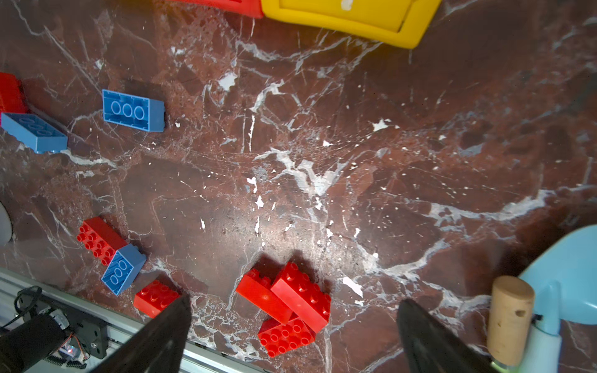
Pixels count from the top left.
What lateral correction lines the TCP up with the small red lego at [156, 296]?
A. right 6.9 in
B. left 6.9 in
B. left 6.9 in
Along the gripper's pointing direction, how far is the fingertip plane from the wooden handle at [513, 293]?
A. 1.0 in
B. 3.2 in
C. 1.8 in
D. 5.7 in
C. 1.8 in
Does reaching the wooden handle mean moving the hand left or right?
A. right
B. left
A. right
what depth is the small red lego at [156, 296] at
A. 22.7 in
B. 2.5 in
C. 5.3 in
D. 10.9 in
D. 10.9 in
